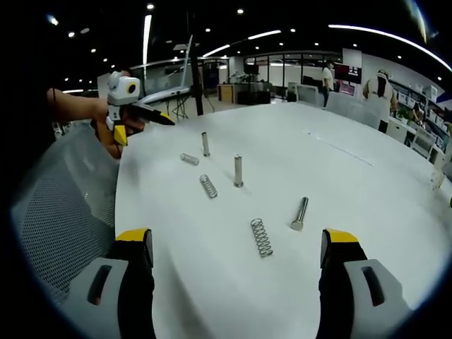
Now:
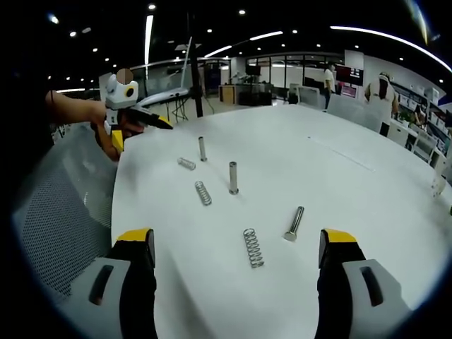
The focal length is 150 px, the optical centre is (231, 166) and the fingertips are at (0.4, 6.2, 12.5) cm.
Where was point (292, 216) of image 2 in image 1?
[297, 206]
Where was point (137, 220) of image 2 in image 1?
[139, 217]
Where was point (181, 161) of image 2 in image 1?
[184, 157]
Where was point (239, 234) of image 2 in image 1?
[246, 224]
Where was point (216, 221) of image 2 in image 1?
[222, 213]
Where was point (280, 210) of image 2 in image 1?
[285, 201]
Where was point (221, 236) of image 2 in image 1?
[228, 228]
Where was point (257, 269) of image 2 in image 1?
[266, 259]
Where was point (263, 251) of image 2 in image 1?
[271, 240]
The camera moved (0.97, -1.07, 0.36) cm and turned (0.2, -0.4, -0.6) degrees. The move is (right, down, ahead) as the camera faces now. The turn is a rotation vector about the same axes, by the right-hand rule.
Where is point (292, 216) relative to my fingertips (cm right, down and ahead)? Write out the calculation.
In image 1: (297, 206)
Lens distortion: small
With the camera's turn undone = (297, 206) rotated by (-0.2, 0.4, 0.6) degrees = (298, 207)
Parallax in y = 207 - 216 = -9 px, too small to triangulate
Depth by eye ≈ 20.7 cm
Right of the camera ≈ 9.2 cm
Down from the camera ≈ 7.6 cm
Offset = (right, down, depth) - fingertips = (9.2, 7.6, 20.7) - (0.4, 6.2, 12.5) = (8.8, 1.4, 8.2) cm
Between the fingers? no
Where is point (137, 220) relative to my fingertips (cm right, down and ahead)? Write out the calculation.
In image 1: (139, 217)
Lens distortion: too large to triangulate
Depth by eye ≈ 20.1 cm
Right of the camera ≈ -15.7 cm
Down from the camera ≈ 9.0 cm
Offset = (right, down, depth) - fingertips = (-15.7, 9.0, 20.1) - (0.4, 6.2, 12.5) = (-16.1, 2.8, 7.6) cm
Between the fingers? no
